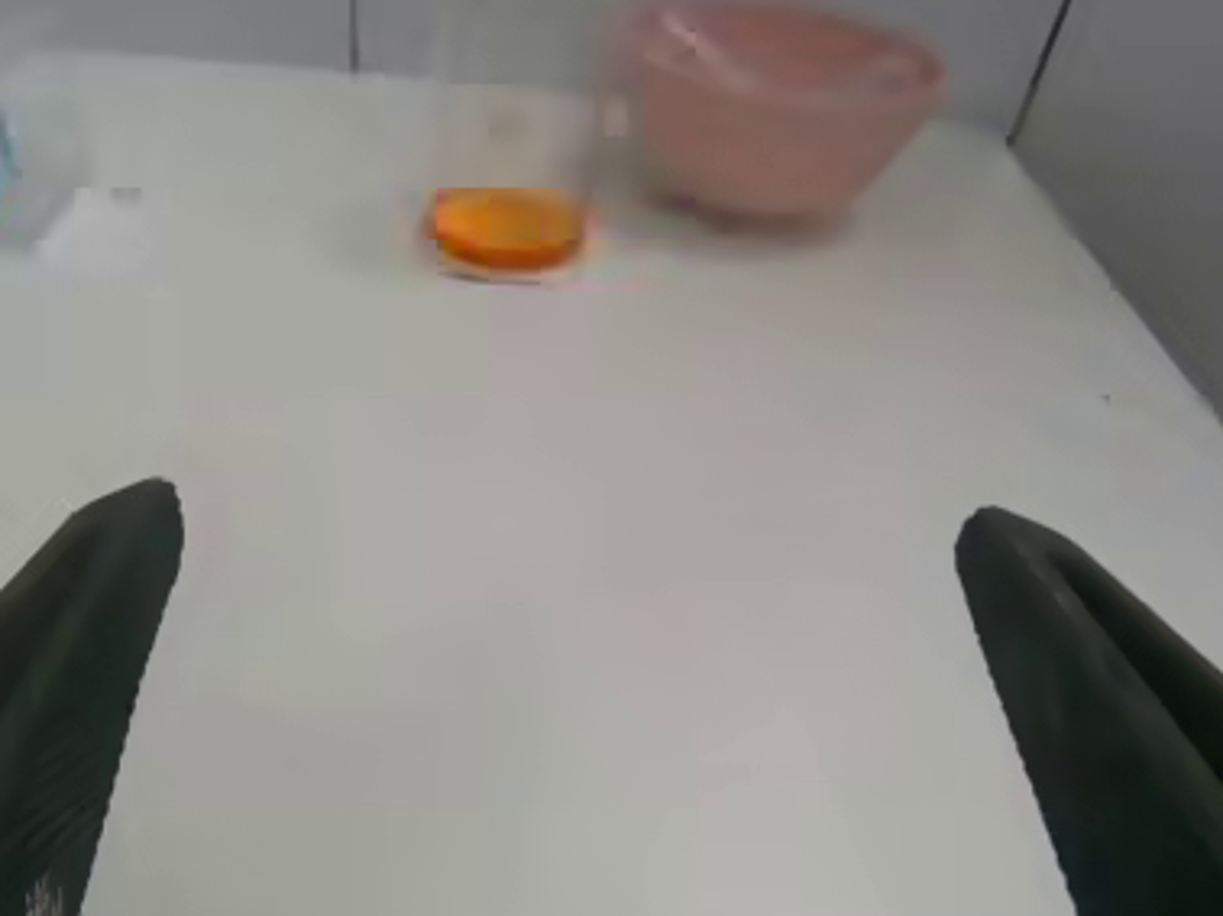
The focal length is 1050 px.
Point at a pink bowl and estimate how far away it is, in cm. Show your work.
Location: (758, 137)
Edge pixels: (632, 110), (933, 110)
Span in pixels = 933 - 632 = 301 px
Physical span: about 12.9 cm
Distance = focal length * physical span / span in pixels = 1050 * 12.9 / 301 = 45.0 cm
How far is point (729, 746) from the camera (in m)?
0.276
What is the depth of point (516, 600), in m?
0.312
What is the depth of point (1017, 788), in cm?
27.2
